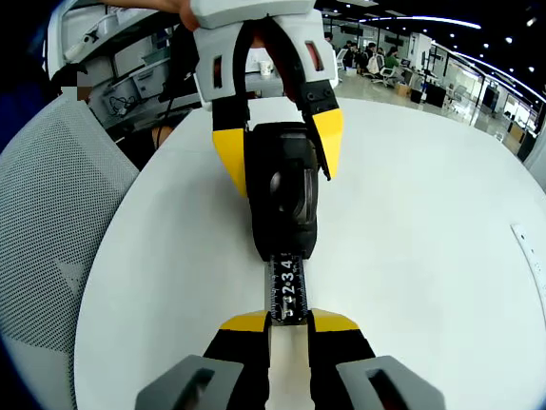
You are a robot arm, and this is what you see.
Between the spot at pixel (378, 80) and the blade @ (286, 287), the greater distance from the camera belongs to the spot at pixel (378, 80).
As the crow flies, the blade @ (286, 287) to the tape measure @ (284, 197) is 0.056 meters.
Between the spot at pixel (370, 231) and the tape measure @ (284, 197), the one more in the foreground is the tape measure @ (284, 197).
